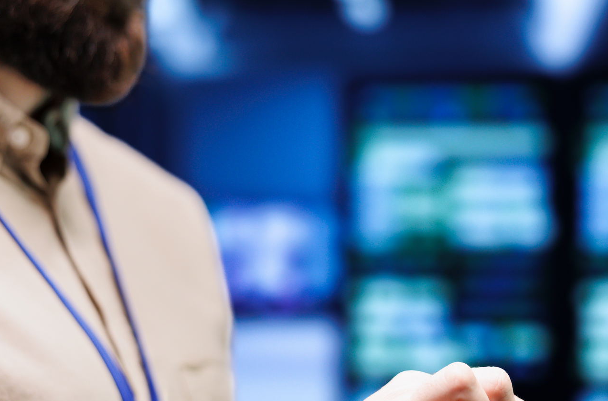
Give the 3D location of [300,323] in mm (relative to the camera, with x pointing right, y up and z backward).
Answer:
(-11, -415, -2727)

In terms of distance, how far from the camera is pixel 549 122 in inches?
91.2

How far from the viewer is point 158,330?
0.94 meters

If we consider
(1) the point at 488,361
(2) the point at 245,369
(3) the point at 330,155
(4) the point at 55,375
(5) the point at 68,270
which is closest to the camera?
(4) the point at 55,375

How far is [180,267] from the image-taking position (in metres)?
1.08

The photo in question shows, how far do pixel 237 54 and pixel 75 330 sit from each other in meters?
2.53

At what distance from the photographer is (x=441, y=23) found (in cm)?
304

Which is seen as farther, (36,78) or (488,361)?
(488,361)

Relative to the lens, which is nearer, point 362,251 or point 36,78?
point 36,78

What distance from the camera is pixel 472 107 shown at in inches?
92.5

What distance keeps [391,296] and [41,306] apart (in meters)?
1.64

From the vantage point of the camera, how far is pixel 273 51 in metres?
3.17

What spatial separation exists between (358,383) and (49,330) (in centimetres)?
168

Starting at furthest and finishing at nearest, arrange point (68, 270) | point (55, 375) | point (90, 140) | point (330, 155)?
point (330, 155), point (90, 140), point (68, 270), point (55, 375)

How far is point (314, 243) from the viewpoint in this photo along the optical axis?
2.83 metres

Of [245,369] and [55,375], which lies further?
[245,369]

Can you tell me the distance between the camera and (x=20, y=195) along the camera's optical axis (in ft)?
2.80

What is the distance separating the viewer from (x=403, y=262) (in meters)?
2.32

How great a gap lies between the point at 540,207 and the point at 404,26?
1.03 m

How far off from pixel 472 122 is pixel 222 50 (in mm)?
1219

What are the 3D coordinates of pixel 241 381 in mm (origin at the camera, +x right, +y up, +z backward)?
(-217, -628, -2805)

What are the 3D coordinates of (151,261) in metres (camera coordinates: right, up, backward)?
(-0.19, -0.08, -1.04)

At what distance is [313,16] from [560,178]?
123 centimetres
